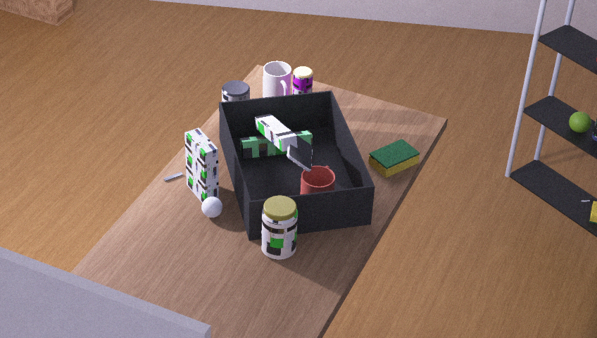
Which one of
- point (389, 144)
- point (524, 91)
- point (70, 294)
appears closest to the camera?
point (70, 294)

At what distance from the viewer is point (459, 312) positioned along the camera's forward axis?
3611 millimetres

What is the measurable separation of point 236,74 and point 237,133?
6.253 feet

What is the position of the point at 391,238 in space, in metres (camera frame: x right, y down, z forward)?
(0.339, 0.254, 3.887)

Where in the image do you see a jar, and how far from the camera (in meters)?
(279,227), 2.390 meters

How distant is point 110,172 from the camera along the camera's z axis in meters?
4.122

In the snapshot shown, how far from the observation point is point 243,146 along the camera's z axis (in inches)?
106.74

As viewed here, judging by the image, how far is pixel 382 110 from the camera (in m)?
2.936

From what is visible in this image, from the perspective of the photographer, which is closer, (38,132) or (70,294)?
(70,294)

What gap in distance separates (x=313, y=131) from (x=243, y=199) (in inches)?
16.32

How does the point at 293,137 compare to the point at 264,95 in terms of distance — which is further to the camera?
the point at 264,95

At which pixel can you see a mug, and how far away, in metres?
(277,79), 2.888 metres

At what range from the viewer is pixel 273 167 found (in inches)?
107.07

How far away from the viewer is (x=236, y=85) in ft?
9.220

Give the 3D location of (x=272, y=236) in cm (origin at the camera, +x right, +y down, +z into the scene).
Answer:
(-5.8, 15.4, 241.1)

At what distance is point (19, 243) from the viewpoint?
3794 millimetres

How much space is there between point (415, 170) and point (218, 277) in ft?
2.061

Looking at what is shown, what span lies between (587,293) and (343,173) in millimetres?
1400

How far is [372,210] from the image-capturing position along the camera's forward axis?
2538 millimetres
